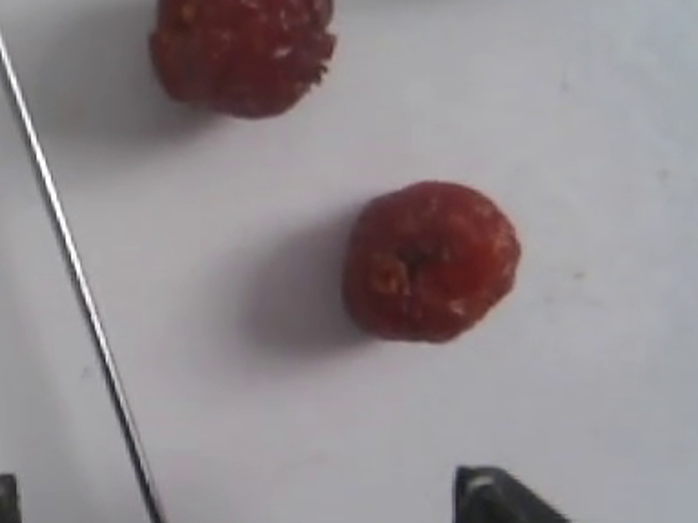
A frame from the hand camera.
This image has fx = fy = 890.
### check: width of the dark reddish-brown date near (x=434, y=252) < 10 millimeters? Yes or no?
no

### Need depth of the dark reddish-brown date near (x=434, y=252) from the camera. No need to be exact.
It's 13 centimeters away.

